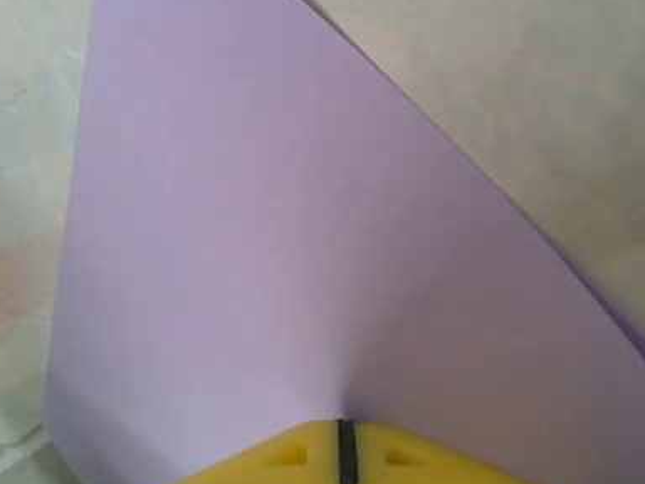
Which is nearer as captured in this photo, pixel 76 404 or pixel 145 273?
pixel 145 273

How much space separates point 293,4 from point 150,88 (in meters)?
0.034

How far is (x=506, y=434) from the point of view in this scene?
0.243ft

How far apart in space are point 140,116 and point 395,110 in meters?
0.050

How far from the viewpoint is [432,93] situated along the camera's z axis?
6.2cm

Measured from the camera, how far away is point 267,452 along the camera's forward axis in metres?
0.081

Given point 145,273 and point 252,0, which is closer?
point 252,0

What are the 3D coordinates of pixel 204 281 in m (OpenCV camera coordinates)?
(-0.019, 0.006, 0.108)

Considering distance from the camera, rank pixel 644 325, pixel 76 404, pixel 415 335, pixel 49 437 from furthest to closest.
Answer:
pixel 49 437, pixel 76 404, pixel 415 335, pixel 644 325

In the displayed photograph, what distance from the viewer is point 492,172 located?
0.061 meters

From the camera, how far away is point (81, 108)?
4.48 inches

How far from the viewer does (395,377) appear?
83 millimetres

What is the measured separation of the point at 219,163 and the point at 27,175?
2.86 inches

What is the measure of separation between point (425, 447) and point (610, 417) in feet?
0.082

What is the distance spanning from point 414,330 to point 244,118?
3.4 centimetres

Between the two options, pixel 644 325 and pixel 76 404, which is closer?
pixel 644 325

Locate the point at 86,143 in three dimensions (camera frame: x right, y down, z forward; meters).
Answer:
(-0.042, -0.018, 0.118)

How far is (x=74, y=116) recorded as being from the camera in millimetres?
117

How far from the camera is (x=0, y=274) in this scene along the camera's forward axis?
189 millimetres

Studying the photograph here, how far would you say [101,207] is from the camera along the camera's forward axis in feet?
0.407

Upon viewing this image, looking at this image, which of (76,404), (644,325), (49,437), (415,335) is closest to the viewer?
(644,325)

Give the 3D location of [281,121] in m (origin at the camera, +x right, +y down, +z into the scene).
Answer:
(-0.005, -0.014, 0.079)

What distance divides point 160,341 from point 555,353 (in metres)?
0.085
